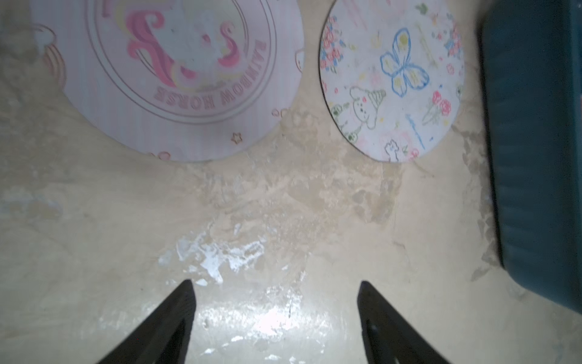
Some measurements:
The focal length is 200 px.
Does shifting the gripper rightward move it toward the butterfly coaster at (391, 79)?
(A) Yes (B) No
(A)
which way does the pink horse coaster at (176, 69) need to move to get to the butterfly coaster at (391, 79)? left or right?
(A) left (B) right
(B)
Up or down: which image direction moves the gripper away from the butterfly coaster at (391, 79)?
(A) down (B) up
(A)
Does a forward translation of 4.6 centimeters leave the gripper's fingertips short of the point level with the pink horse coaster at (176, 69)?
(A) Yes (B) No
(A)
